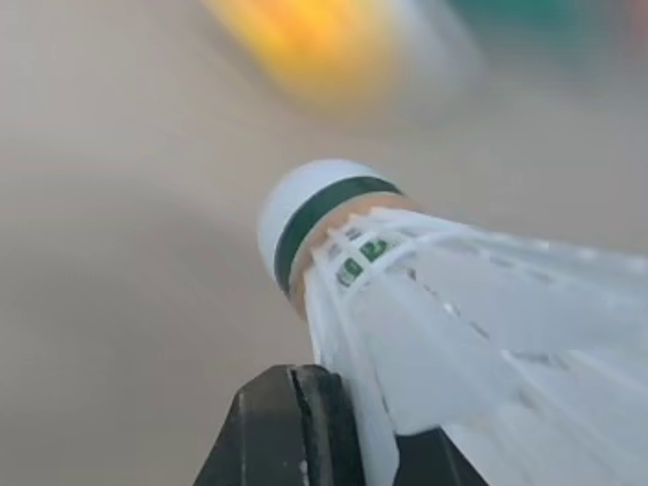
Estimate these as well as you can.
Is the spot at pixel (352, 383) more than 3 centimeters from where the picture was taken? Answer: Yes.
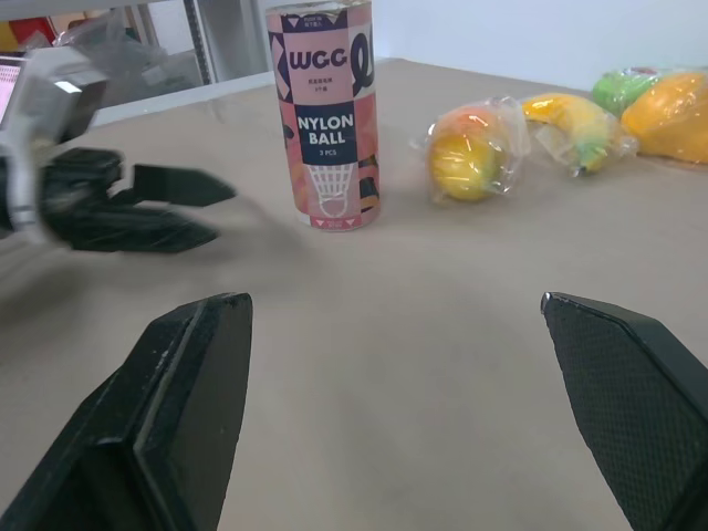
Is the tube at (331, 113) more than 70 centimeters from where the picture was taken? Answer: No.
